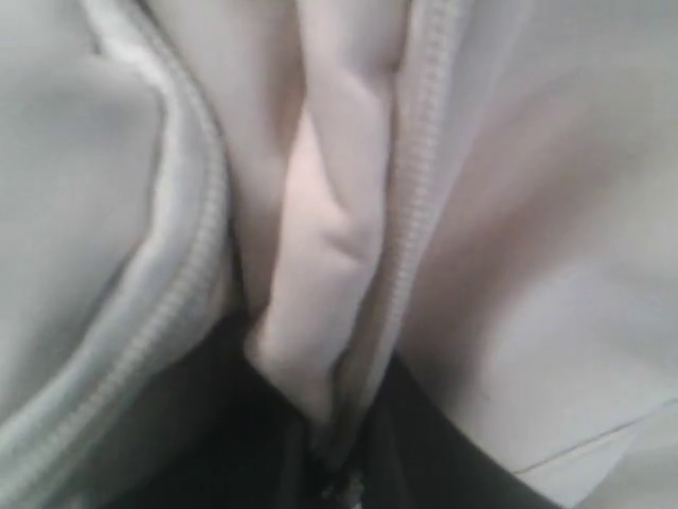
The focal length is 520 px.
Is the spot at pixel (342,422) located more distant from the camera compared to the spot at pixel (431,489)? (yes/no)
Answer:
yes
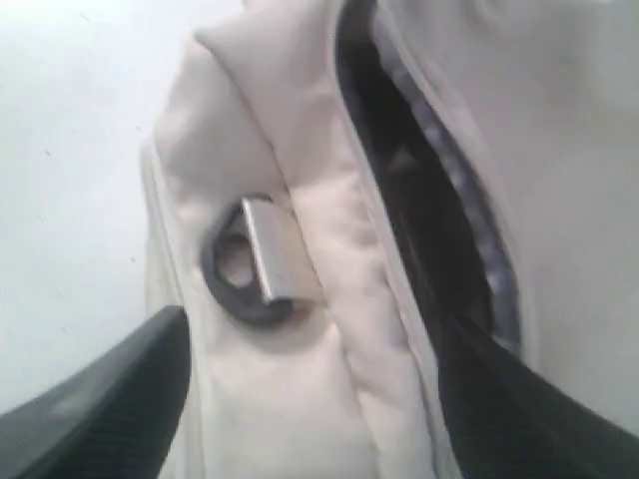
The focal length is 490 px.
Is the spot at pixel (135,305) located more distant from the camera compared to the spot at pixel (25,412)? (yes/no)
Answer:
yes
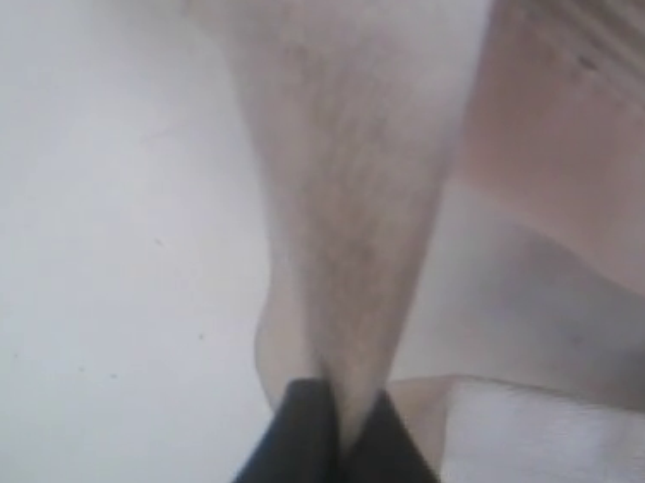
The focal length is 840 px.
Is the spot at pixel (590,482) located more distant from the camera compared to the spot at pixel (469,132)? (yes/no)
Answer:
yes
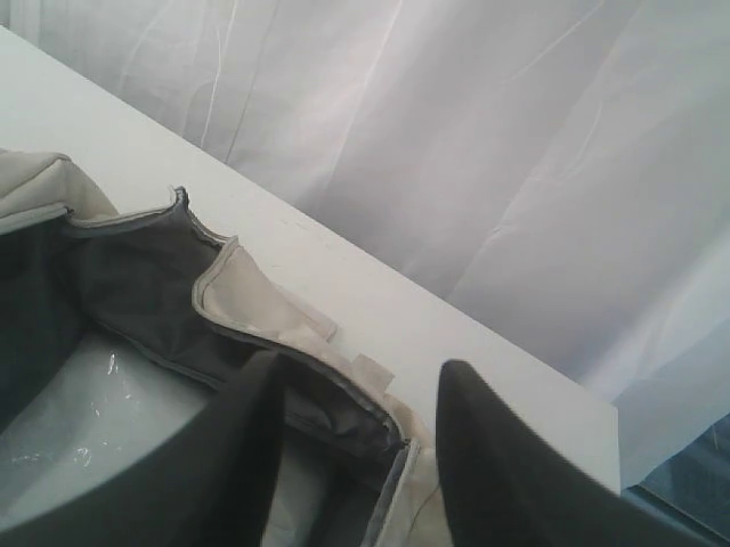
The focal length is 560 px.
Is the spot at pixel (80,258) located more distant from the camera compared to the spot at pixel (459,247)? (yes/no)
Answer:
no
